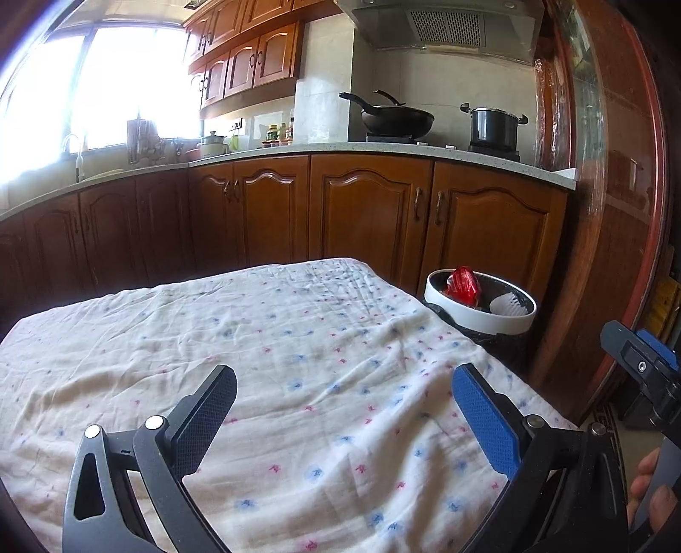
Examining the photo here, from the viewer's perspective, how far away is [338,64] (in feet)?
3.131

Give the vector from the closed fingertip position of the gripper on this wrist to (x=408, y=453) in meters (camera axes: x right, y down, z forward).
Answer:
(0.051, 0.094, 0.047)

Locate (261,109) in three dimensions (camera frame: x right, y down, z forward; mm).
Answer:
(-597, -1309, 1503)

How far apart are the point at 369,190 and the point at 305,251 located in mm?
375

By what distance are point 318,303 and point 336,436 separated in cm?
23.0

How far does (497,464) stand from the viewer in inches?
2.41

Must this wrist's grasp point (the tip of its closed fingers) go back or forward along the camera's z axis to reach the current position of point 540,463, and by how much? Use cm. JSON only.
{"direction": "back", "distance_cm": 8.7}

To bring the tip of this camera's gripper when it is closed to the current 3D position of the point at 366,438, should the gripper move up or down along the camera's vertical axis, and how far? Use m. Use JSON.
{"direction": "down", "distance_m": 0.082}

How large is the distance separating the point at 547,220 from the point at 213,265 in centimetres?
161.6

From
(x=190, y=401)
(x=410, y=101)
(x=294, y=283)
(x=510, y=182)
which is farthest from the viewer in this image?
(x=410, y=101)

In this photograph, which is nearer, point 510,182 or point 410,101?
point 510,182

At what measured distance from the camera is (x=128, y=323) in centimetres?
31.0

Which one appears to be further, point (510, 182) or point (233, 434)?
point (510, 182)

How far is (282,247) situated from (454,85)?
1.227 meters

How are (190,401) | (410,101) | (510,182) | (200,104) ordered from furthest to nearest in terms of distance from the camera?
1. (200,104)
2. (410,101)
3. (510,182)
4. (190,401)

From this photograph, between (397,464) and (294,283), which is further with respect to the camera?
(294,283)

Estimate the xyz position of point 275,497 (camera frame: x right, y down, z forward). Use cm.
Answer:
(-4.9, 14.6, 14.0)

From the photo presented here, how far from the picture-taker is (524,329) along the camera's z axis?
0.332 m

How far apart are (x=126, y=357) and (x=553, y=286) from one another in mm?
1146

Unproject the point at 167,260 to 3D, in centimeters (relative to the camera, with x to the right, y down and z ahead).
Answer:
(-104.8, -18.6, 130.3)

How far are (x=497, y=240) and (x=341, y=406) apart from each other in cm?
74.7

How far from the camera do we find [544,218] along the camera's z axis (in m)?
0.622

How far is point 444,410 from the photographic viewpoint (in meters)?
0.220

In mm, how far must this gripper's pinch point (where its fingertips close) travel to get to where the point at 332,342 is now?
188

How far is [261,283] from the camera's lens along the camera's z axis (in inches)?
17.91

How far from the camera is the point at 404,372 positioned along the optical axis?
0.883 ft

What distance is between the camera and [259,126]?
5.096 ft
